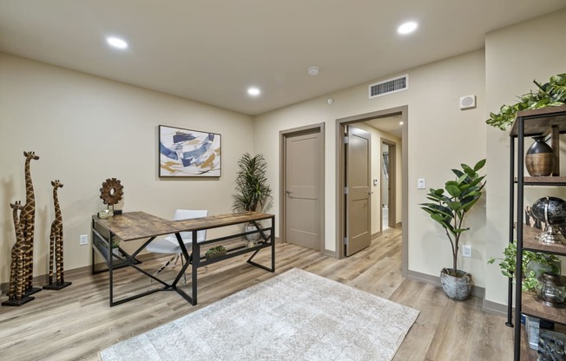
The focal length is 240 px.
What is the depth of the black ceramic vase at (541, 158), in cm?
141.4
